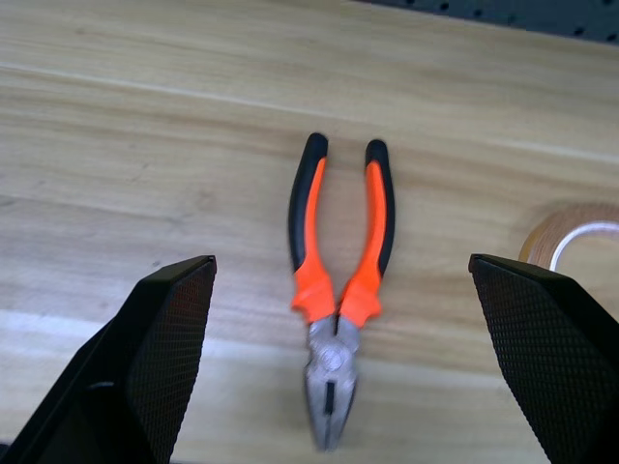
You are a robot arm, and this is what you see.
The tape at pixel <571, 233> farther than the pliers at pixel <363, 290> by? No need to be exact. Approx. 3 centimeters.
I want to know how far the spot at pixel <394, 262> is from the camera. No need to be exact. Approx. 21 centimeters.
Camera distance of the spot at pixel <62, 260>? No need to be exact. Approx. 20 centimeters.
